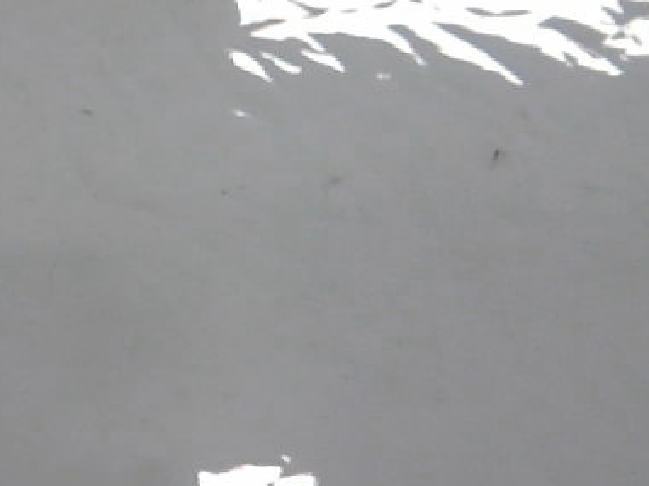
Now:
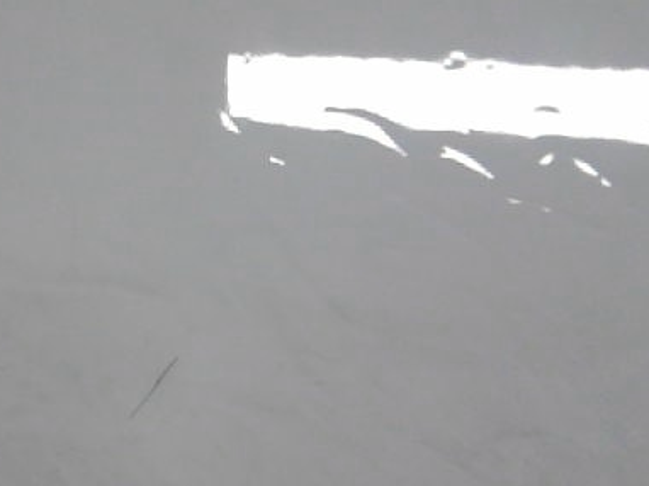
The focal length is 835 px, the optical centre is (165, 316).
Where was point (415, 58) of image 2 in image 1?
out of view
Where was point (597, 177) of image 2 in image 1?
out of view
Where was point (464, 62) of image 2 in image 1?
out of view
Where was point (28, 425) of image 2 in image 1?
[63, 4]
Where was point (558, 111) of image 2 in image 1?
out of view
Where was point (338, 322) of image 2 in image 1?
out of view
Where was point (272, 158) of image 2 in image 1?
out of view
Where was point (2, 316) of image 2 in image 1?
out of view
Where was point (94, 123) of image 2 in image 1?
out of view
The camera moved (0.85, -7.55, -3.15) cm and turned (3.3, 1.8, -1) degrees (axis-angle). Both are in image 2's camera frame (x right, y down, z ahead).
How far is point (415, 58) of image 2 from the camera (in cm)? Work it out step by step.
Same point in image 1: out of view, so can't triangulate
Depth by eye ≈ 21.3 cm
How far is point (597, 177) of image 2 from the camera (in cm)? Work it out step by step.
Same point in image 1: out of view, so can't triangulate
Depth by eye ≈ 20.9 cm
